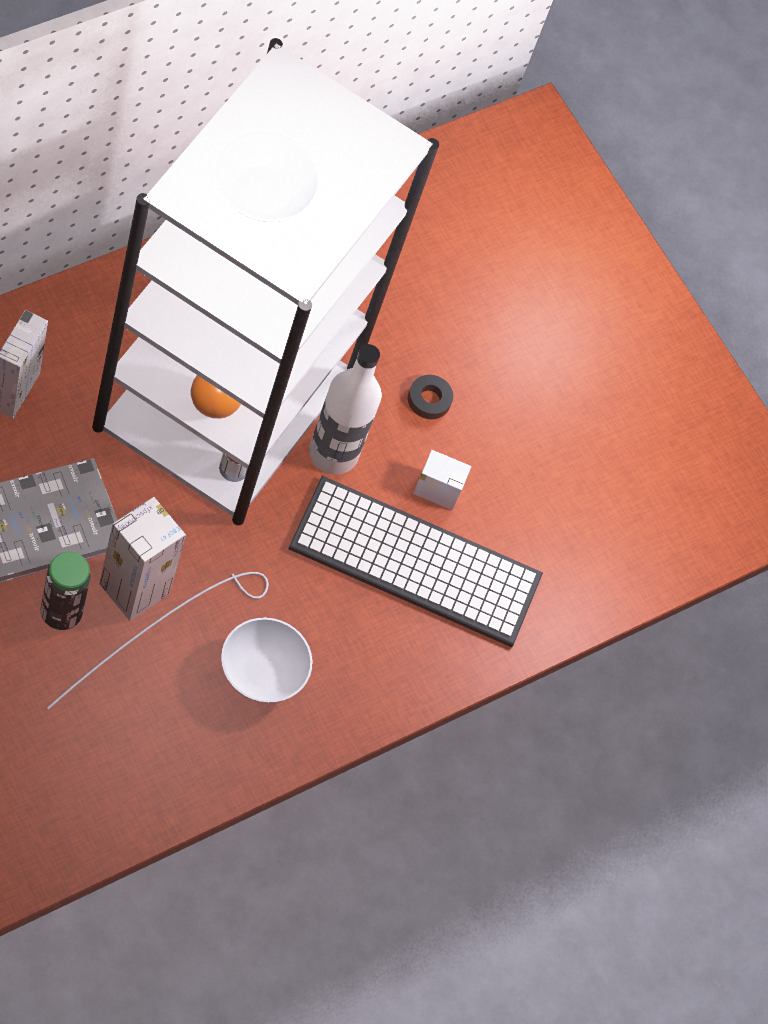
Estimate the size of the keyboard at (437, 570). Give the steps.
Actual size ≈ 35.7 cm
Edge pixels: (305, 512), (527, 610)
Size in the image = √((527 − 305)² + (610 − 512)²) = 243 px
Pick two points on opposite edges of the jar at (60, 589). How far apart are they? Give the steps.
Actual size ≈ 5.9 cm
Edge pixels: (44, 586), (86, 595)
Size in the image = √((86 − 44)² + (595 − 586)²) = 43 px
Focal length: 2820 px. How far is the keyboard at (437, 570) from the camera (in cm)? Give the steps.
Depth = focal length × actual size / size in the image = 2820 × 35.7 / 243 = 414.3 cm
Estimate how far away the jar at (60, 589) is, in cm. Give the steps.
Depth = focal length × actual size / size in the image = 2820 × 5.9 / 43 = 386.9 cm
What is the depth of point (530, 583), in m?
4.164
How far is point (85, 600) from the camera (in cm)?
397.0
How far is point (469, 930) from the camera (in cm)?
458.2
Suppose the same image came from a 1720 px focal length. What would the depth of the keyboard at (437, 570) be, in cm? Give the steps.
Depth = focal length × actual size / size in the image = 1720 × 35.7 / 243 = 252.7 cm
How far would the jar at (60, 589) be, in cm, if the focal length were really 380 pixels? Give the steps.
Depth = focal length × actual size / size in the image = 380 × 5.9 / 43 = 52.1 cm
